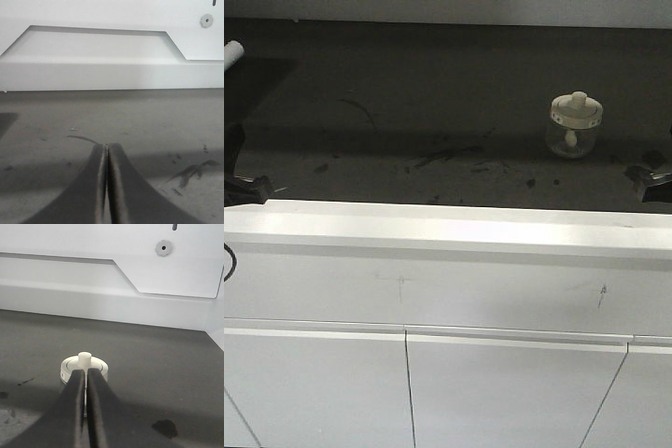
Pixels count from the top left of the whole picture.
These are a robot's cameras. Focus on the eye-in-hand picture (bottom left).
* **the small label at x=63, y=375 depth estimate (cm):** 38.1
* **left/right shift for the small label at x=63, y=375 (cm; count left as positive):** +3.4
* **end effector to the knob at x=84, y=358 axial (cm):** 23.9
